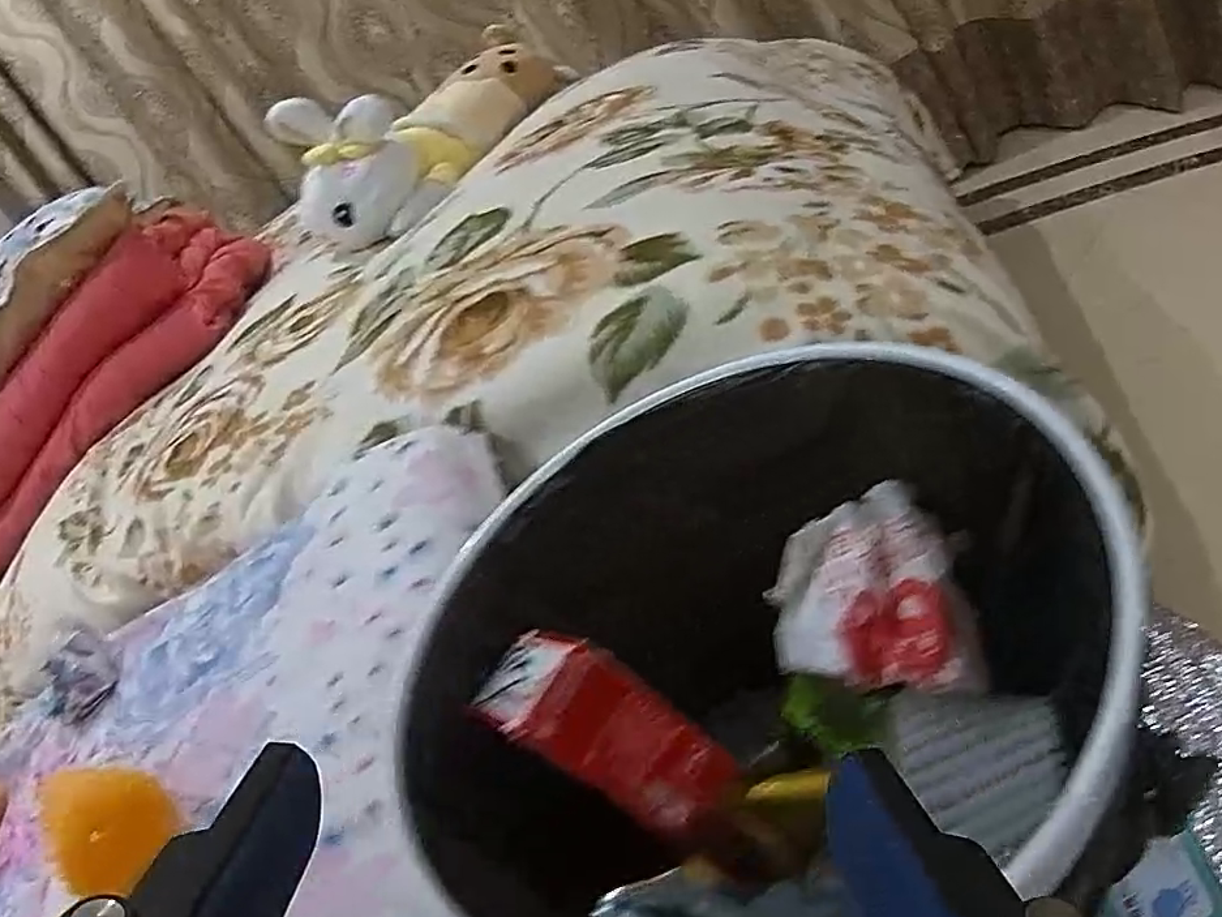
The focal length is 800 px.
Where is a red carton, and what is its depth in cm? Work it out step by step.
Position in the image: (552, 695)
Opposite edges: (580, 780), (644, 684)
Apparent size = sqrt((644 - 580)**2 + (780 - 684)**2) = 115 px
Physical size ~ 3.4 cm
Depth = focal length * physical size / apparent size = 800 * 3.4 / 115 = 23.7 cm
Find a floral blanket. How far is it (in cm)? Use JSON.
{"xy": [712, 201], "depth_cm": 44.0}
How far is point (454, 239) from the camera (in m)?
0.576
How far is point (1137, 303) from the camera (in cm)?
83.2
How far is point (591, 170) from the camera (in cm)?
55.7
